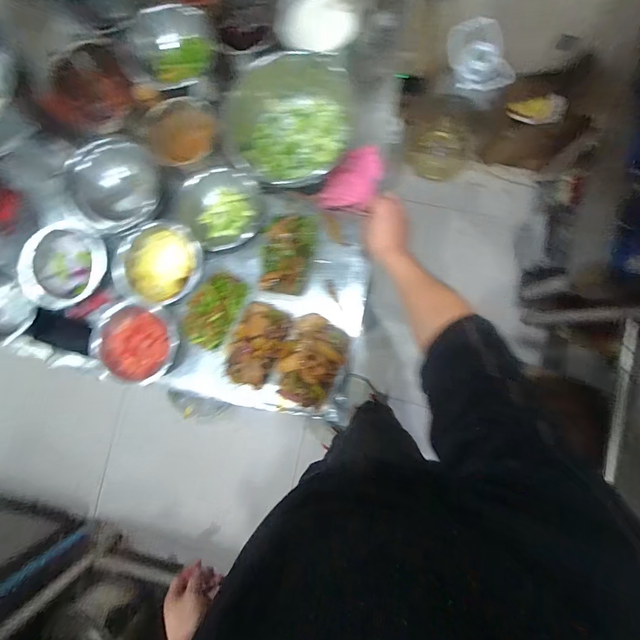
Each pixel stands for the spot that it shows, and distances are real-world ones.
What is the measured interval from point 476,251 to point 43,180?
1388 millimetres

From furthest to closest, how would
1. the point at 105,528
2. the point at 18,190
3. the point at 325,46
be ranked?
the point at 105,528 → the point at 18,190 → the point at 325,46

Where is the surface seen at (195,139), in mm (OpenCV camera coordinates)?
(-250, -361, 695)

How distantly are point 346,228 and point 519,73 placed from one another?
3.337ft

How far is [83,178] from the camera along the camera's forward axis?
2.088 ft

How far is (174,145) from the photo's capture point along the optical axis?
2.311 ft

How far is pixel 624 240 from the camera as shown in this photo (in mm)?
772

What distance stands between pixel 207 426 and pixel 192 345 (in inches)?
41.15

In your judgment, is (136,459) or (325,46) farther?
(136,459)

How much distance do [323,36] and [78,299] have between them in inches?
25.71

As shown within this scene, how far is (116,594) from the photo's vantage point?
46.21 inches

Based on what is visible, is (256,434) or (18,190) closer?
(18,190)

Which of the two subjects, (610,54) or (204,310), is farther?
(610,54)

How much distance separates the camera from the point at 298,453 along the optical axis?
1390 millimetres

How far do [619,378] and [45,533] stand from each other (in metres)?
1.996

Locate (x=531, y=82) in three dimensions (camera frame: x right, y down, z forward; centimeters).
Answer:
(74.3, -83.6, 122.1)

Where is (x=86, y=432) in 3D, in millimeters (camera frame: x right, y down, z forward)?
(-1023, 492, 1521)

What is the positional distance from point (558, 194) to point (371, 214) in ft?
3.625

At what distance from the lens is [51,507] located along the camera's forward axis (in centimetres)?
146.2

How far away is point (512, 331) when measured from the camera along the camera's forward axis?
4.493ft

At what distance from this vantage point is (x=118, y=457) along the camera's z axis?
4.989 feet

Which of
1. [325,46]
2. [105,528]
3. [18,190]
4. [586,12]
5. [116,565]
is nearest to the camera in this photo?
[325,46]

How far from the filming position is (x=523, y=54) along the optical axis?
109.6 centimetres
